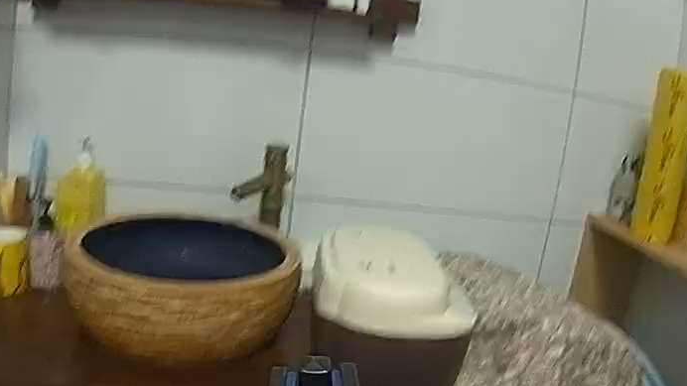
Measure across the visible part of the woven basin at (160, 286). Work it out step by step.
True size ≈ 34.5 cm
Opposite edges: (64, 281), (294, 297)
Size in the image = sqrt((294 - 64)^2 + (297 - 281)^2) = 231 px
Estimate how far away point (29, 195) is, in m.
1.091
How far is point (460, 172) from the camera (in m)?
1.267
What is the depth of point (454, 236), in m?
1.307
